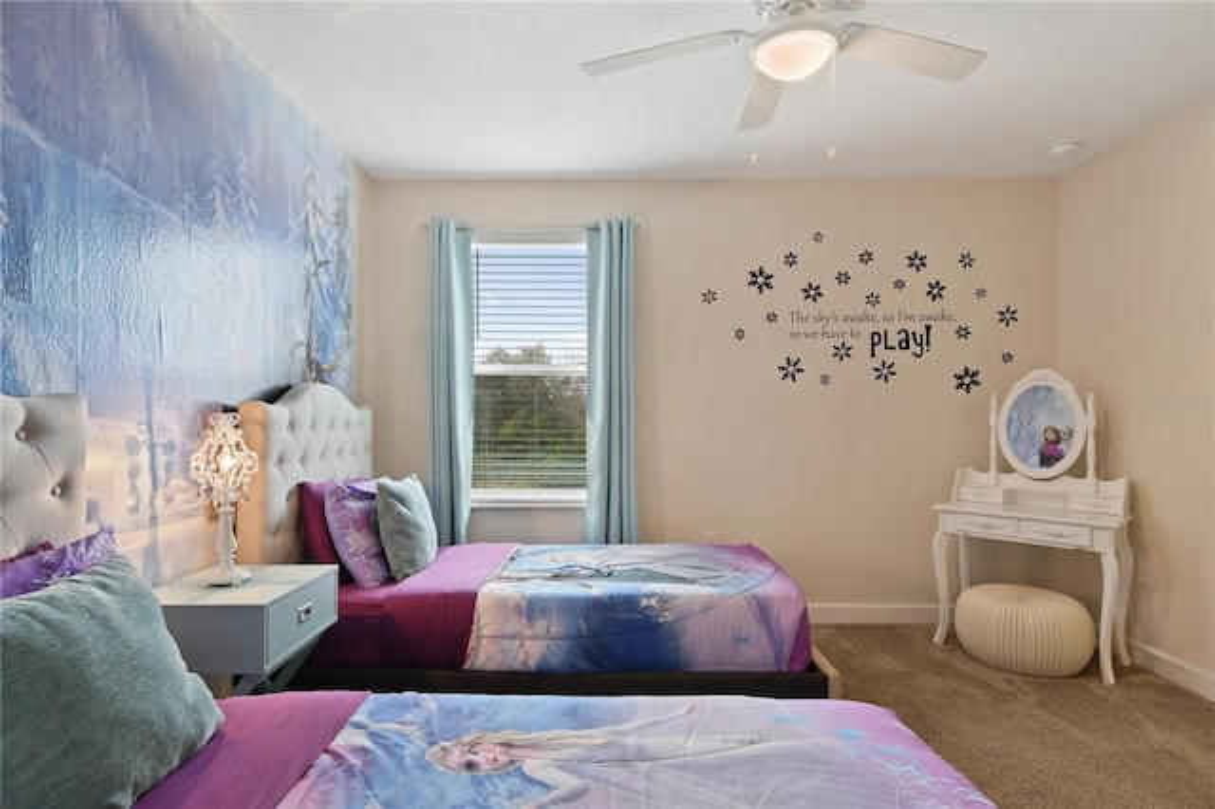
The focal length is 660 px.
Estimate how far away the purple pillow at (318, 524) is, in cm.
259.6
